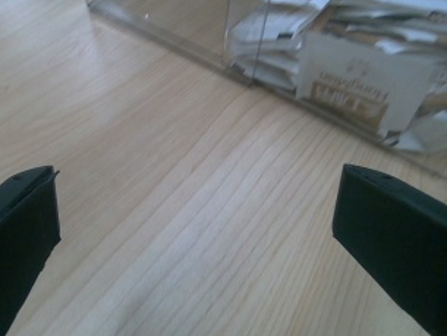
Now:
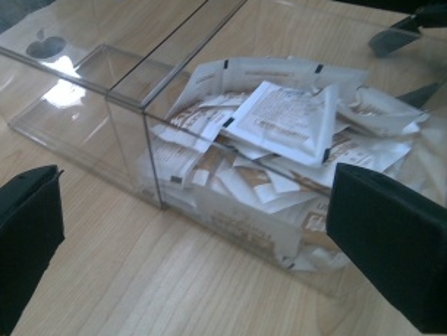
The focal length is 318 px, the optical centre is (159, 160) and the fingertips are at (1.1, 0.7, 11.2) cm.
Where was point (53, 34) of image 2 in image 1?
out of view
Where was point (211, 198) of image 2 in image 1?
[326, 50]
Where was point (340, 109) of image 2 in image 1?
out of view
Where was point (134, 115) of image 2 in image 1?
out of view
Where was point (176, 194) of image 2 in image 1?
[276, 61]
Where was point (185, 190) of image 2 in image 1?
[289, 53]
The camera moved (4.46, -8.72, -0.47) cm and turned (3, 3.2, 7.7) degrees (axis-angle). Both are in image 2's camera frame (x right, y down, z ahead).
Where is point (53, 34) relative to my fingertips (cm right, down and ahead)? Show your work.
Same point in image 1: out of view, so can't triangulate
Depth: about 31.6 cm
Right of the camera = (x - centre x) * depth / focal length = (53 - 159) * 31.6 / 318 = -10.5 cm
Down from the camera = (y - centre y) * depth / focal length = (34 - 160) * 31.6 / 318 = -12.5 cm
Offset = (right, down, depth) - fingertips = (-10.5, -12.5, 31.6) - (1.1, 0.7, 11.2) = (-11.6, -13.2, 20.4) cm
Between the fingers? no
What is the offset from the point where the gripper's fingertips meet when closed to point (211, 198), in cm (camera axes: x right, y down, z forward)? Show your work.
Same point in image 1: (326, 50)
Lens distortion: small
Without the rotation = (326, 50) rotated by (-3, -3.2, -7.7) degrees = (287, 52)
Disparity in y = 52 - 198 = -146 px
Pixels from centre = 52 - 160 = -108 px
Depth = (focal length * move down - pixels from centre * move ahead) / disparity = (318 * (-8.72) - (-108) * (-0.47)) / (-146) = (-2772.96 - 50.76) / (-146) = -2823.72 / (-146) = 19.3 cm
Right of the camera = (x - centre x) * depth / focal length = (211 - 159) * 19.3 / 318 = 3.2 cm
Down from the camera = (y - centre y) * depth / focal length = (198 - 160) * 19.3 / 318 = 2.3 cm
Offset = (right, down, depth) - fingertips = (3.2, 2.3, 19.3) - (1.1, 0.7, 11.2) = (2.1, 1.6, 8.1) cm
Between the fingers? no
